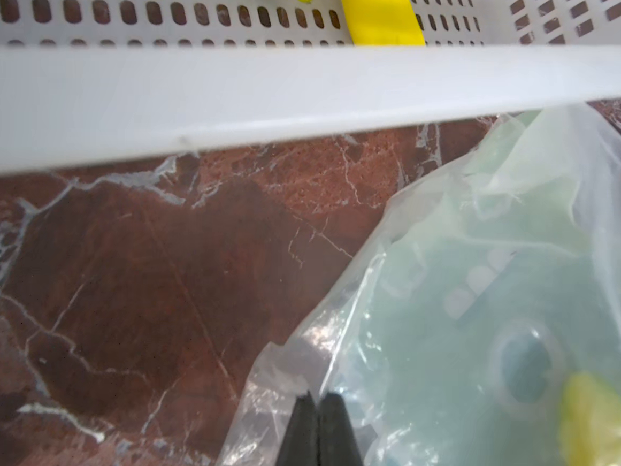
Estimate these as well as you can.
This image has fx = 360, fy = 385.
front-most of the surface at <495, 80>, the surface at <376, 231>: the surface at <495, 80>
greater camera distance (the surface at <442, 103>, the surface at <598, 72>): the surface at <598, 72>
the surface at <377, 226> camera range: 0.179 m
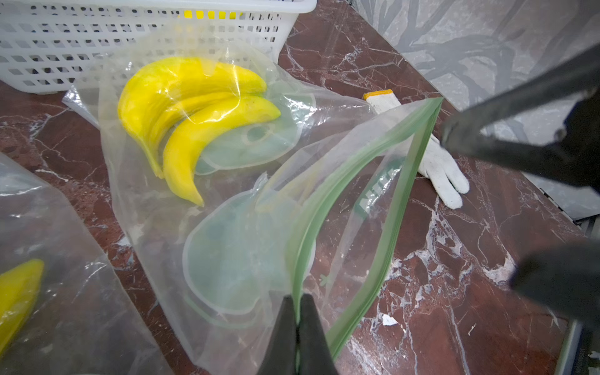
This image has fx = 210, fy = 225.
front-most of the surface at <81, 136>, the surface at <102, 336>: the surface at <102, 336>
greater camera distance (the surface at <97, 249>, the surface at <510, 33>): the surface at <510, 33>
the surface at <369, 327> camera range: 0.198 m
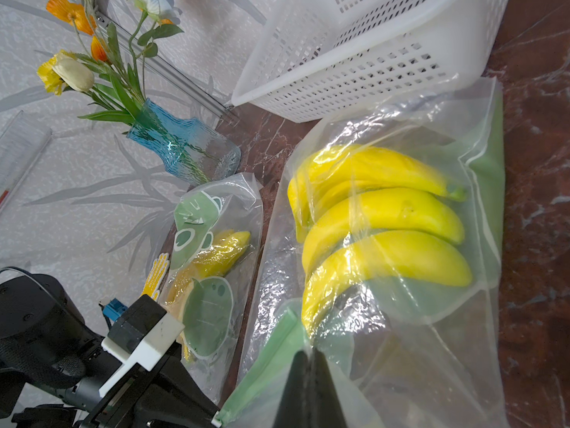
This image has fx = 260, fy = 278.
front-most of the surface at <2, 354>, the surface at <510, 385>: the surface at <510, 385>
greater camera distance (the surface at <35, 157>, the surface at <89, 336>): the surface at <35, 157>
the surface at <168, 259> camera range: 0.690 m
